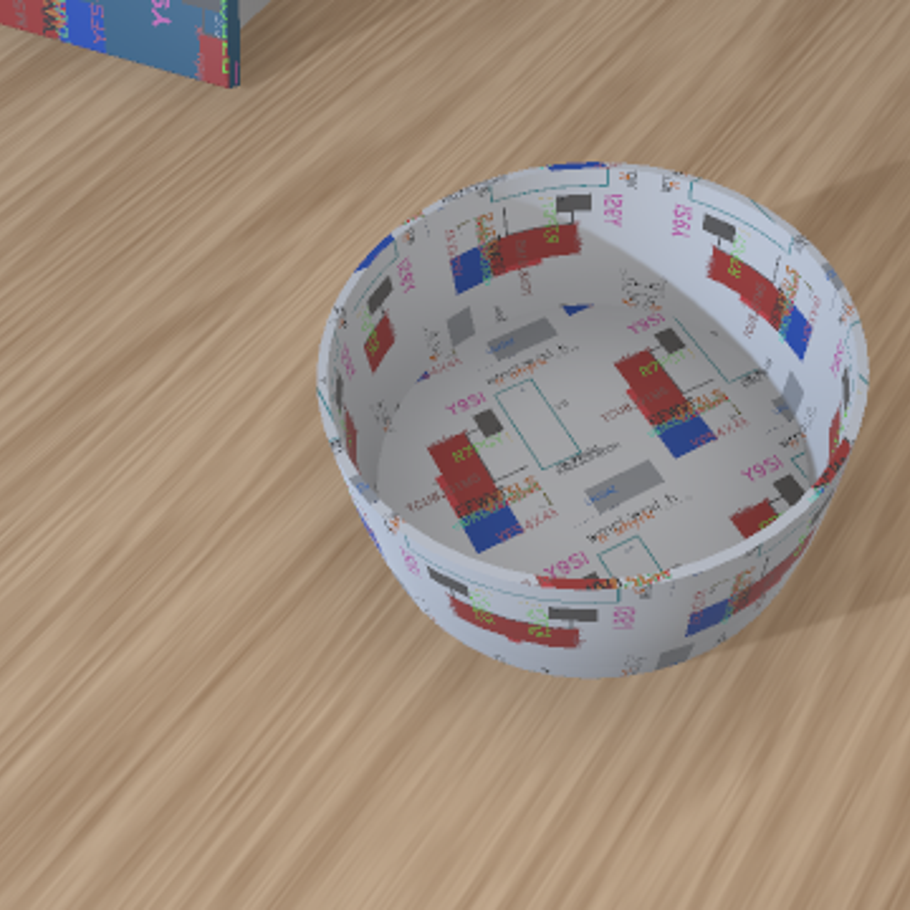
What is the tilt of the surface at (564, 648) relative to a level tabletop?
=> 86°
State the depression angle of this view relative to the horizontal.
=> 55°
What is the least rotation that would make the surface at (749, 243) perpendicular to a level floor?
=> 1°
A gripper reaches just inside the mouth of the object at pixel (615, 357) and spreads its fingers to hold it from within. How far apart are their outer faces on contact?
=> 130 mm
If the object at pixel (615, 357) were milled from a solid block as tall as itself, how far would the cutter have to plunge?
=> 53 mm
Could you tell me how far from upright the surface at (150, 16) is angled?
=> 25°
